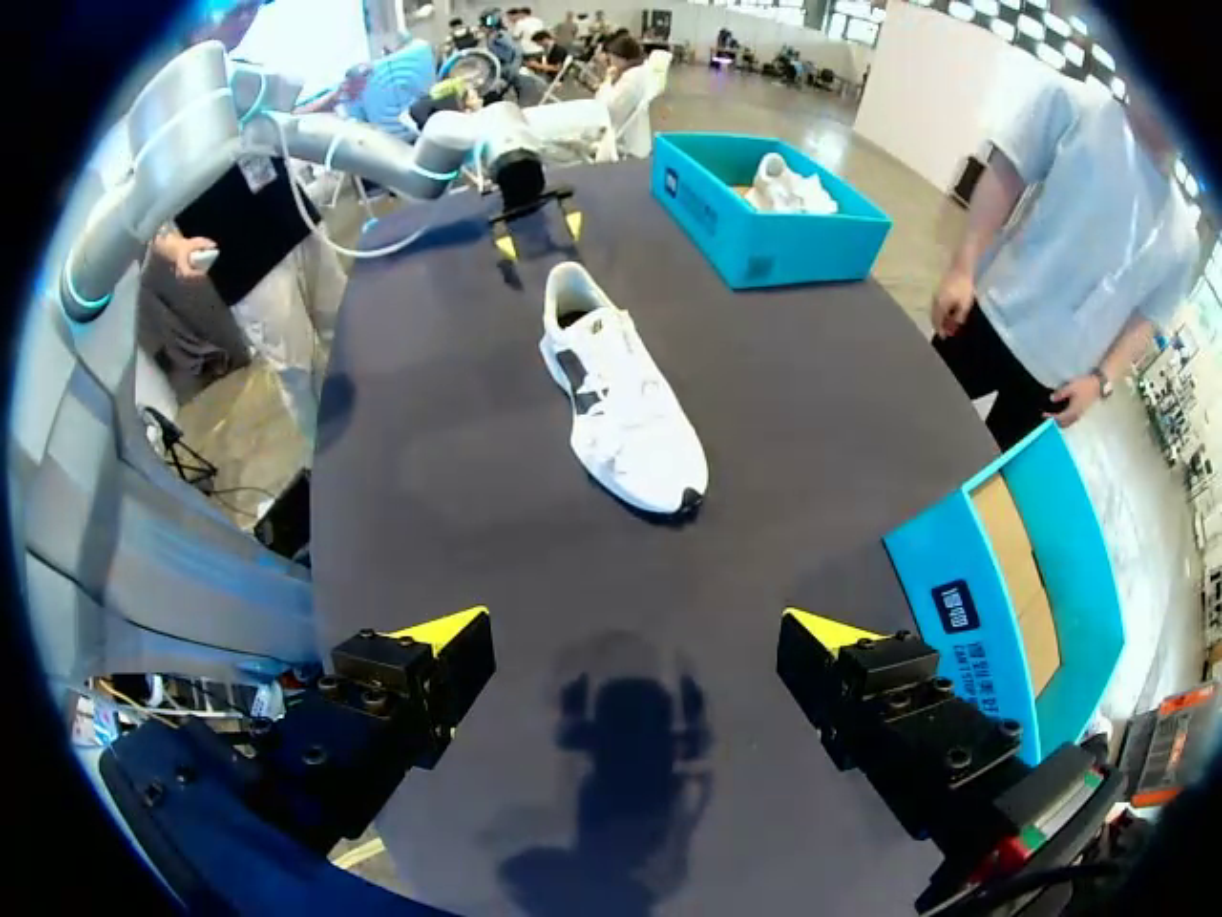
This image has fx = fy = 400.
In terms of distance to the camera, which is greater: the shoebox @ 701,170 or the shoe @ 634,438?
the shoebox
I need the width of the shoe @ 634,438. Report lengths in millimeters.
93 millimeters
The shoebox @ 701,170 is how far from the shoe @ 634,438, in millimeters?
463 millimeters
